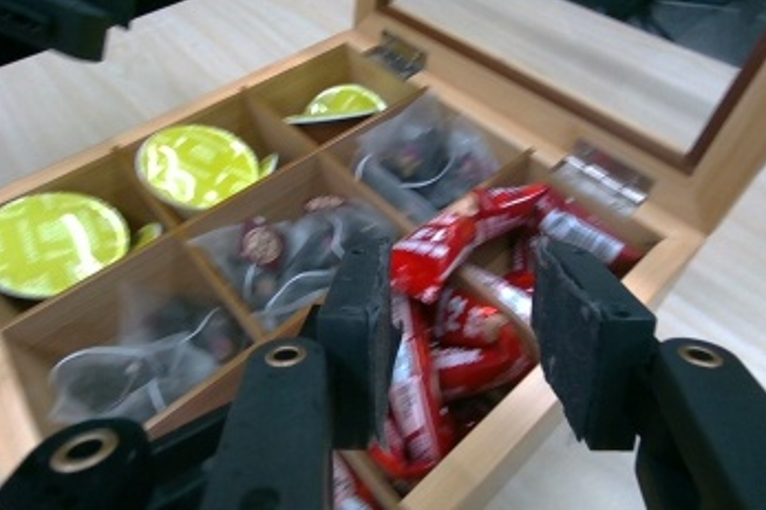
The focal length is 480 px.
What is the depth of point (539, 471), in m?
0.20
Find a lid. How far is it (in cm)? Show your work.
Location: (195, 162)
Edge pixels: (149, 186), (242, 140)
Apparent size = √((242 - 149)² + (186 - 140)²) = 104 px
Physical size ≈ 5.3 cm
Distance from the camera = focal length × physical size / apparent size = 480 × 5.3 / 104 = 24.5 cm
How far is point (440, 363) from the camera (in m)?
0.17
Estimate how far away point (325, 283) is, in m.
0.20
